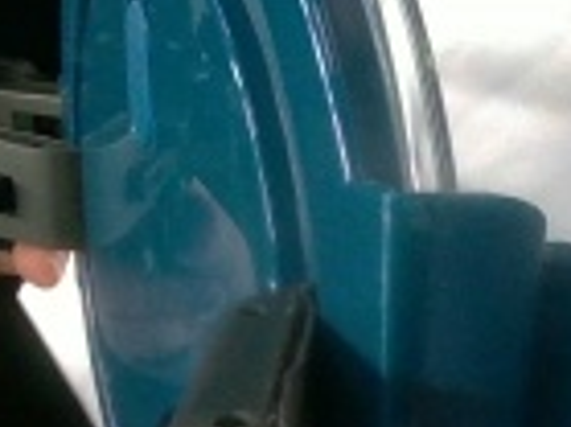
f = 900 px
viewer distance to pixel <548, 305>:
0.098 m
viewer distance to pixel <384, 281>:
0.087 m
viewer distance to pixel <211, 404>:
0.075 m
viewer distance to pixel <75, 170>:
0.214 m
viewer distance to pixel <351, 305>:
0.092 m
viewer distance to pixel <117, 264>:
0.209 m
